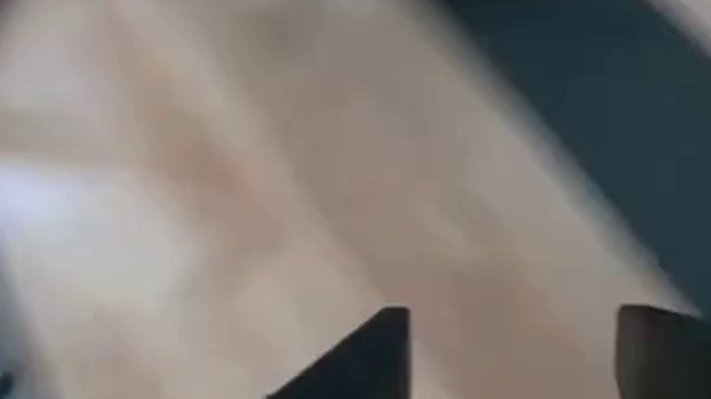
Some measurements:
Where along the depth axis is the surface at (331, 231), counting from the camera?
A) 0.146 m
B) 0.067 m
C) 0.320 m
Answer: C
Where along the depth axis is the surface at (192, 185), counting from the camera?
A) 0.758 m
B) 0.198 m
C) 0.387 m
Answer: C
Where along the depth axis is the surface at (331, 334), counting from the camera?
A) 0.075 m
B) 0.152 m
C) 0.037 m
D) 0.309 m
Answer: D
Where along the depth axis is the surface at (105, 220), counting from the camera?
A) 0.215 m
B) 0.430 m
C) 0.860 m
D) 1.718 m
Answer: B
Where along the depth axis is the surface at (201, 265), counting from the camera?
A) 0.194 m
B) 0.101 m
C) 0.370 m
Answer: C
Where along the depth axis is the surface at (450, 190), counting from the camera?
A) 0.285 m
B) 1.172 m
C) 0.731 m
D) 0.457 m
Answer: A
